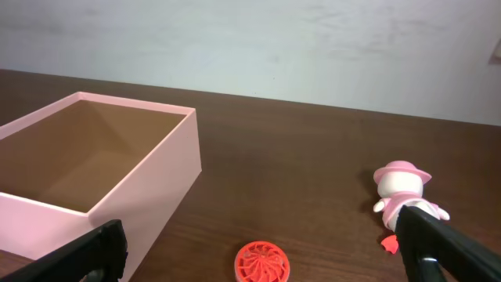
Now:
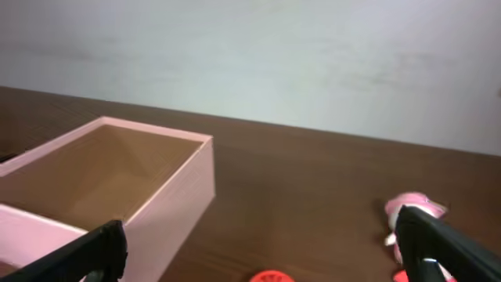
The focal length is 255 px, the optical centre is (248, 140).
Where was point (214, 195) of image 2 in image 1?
[201, 170]
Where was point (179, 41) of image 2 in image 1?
[160, 11]
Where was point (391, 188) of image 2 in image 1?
[380, 158]
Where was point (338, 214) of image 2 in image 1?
[327, 185]
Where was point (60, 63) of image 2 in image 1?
[32, 38]
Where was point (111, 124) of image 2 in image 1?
[88, 100]
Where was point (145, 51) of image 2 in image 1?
[124, 22]
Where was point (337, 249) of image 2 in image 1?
[325, 219]
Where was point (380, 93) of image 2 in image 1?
[370, 63]
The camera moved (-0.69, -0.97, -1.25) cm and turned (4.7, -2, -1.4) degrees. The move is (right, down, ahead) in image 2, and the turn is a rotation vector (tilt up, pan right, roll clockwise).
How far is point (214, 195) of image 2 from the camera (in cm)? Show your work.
In image 1: (201, 170)
Lens distortion: small
Without the rotation = (201, 170) rotated by (-4.7, 2, 1.4) degrees = (209, 190)
Disparity in x = 209 - 214 = -5 px, too small to triangulate
Depth: about 39.6 cm
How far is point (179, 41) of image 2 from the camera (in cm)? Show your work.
In image 1: (160, 11)
Lens distortion: small
Without the rotation = (160, 11) rotated by (-4.7, 2, 1.4) degrees = (176, 36)
Disparity in y = 36 - 41 = -5 px, too small to triangulate
Depth: about 61.7 cm
